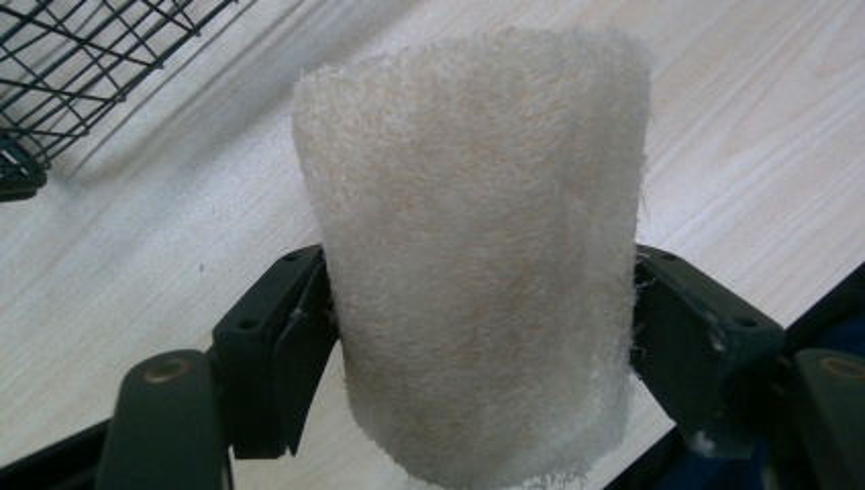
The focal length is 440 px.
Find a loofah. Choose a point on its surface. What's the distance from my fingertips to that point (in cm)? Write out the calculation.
Where the fingertips would meet: pixel (472, 270), depth ≈ 11.2 cm
Loofah: pixel (470, 137), depth ≈ 6.0 cm
Forward = object depth - fingertip depth = 6.0 - 11.2 = -5.2 cm
Right of the fingertips ≈ -0.5 cm
Down from the fingertips ≈ -2.1 cm
Total distance = sqrt(forward^2 + right^2 + down^2) = sqrt((-5.2)^2 + (-0.5)^2 + (-2.1)^2) = 5.6 cm
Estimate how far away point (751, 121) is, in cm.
14.7
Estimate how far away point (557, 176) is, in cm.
6.3
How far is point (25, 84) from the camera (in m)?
0.11
